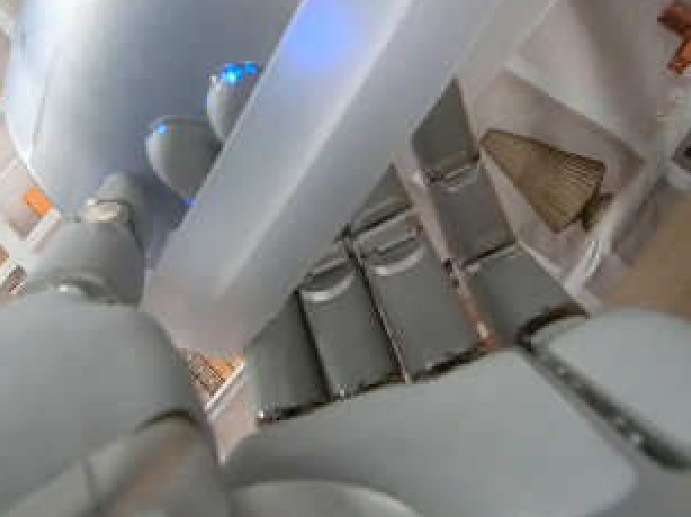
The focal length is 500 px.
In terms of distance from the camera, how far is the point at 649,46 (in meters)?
0.56

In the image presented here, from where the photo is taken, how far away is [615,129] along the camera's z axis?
1.765ft

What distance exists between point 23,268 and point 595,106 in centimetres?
65.4

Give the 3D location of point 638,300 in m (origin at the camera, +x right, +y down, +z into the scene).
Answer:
(0.234, 0.031, 0.440)

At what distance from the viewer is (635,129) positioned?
541 millimetres

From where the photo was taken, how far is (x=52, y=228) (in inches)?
22.29

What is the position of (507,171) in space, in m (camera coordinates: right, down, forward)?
(0.164, -0.083, 0.544)

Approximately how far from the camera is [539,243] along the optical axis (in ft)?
1.73

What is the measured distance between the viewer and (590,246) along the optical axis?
0.52m

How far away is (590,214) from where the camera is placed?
0.53 m

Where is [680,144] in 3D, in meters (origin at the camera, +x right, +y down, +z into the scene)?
(0.327, -0.103, 0.541)

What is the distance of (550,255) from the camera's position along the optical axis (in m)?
0.53

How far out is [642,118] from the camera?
1.786ft
